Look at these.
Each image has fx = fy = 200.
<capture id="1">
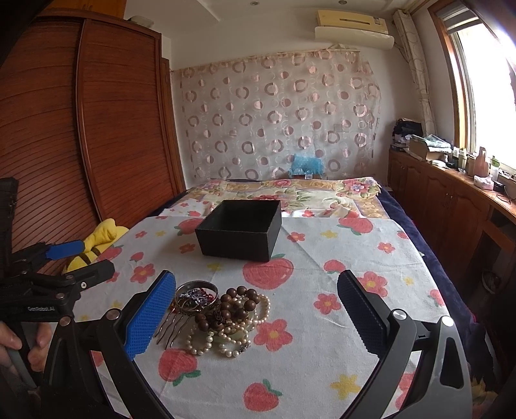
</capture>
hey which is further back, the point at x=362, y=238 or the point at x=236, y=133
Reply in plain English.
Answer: The point at x=236, y=133, I'd say.
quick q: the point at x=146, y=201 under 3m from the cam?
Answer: yes
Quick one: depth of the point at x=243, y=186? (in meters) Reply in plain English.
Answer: Estimated at 1.54m.
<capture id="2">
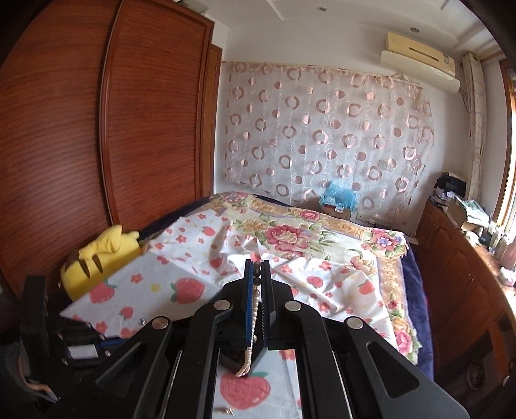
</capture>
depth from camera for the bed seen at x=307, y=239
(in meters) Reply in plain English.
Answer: The bed seen at x=307, y=239 sits about 1.15m away.
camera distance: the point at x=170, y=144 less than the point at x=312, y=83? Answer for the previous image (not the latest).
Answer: yes
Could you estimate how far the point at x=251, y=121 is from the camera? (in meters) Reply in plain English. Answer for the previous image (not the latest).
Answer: The point at x=251, y=121 sits about 2.00m away.
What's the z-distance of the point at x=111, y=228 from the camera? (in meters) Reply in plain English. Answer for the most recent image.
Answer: The depth is 0.61m.
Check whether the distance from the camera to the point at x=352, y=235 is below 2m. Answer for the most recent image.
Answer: yes
